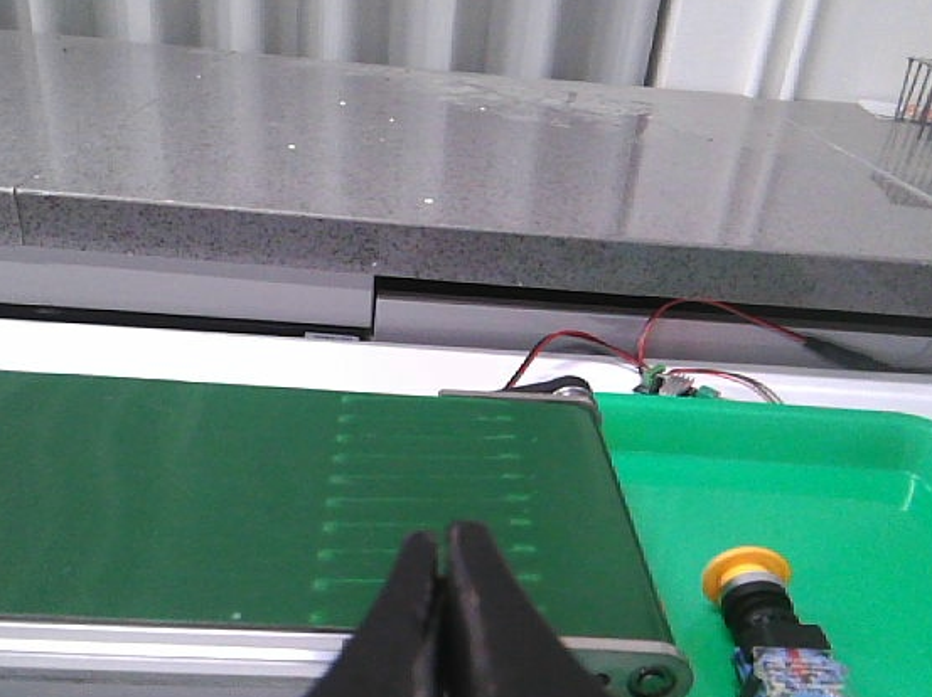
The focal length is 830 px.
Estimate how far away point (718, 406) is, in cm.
48.7
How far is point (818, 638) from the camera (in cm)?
33.1
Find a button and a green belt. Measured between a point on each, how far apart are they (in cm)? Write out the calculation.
Button: pixel (772, 643), depth ≈ 32.9 cm
Green belt: pixel (243, 489), depth ≈ 32.8 cm
Gap across the image ≈ 21.7 cm
Depth gap = 32.9 − 32.8 = 0.1 cm
Total distance = √(gap across the image² + depth gap²) = √(21.7² + 0.1²) = 21.7 cm
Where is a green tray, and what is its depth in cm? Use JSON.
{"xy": [848, 489], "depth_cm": 47.8}
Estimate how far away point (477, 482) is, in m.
0.345
